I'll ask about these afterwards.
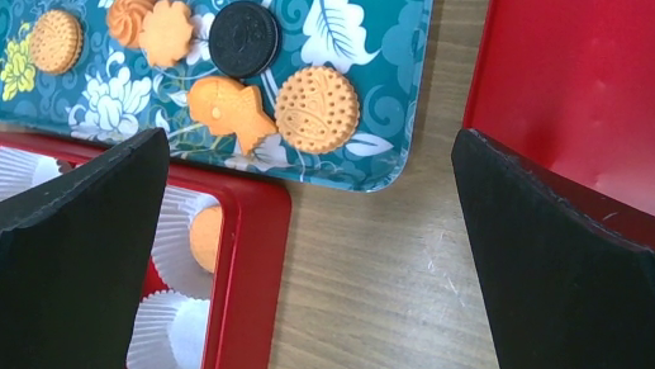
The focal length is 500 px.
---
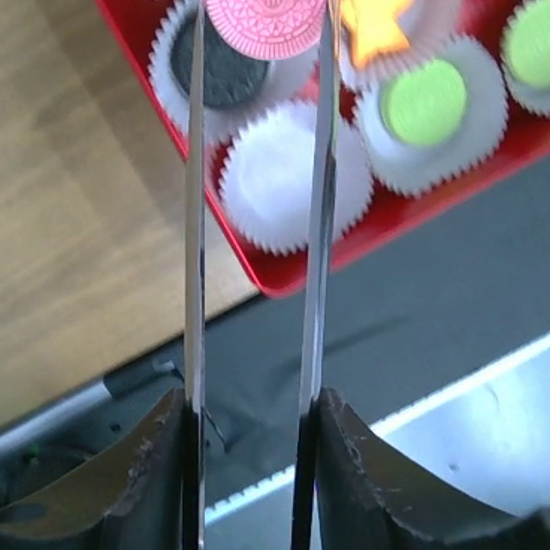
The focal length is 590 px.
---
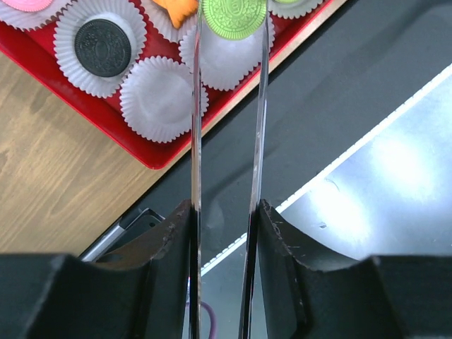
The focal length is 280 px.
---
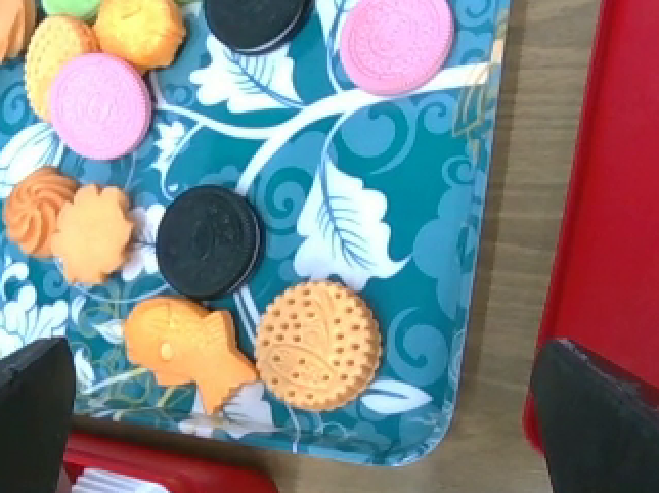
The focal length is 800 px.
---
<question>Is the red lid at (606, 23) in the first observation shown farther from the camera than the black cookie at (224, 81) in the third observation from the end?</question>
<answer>Nope.</answer>
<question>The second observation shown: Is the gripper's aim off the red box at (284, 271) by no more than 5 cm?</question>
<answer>Nope.</answer>
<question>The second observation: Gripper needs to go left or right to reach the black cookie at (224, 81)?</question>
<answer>Left.</answer>
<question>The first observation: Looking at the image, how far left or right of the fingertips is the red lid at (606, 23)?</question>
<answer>Right by 13.9 cm.</answer>
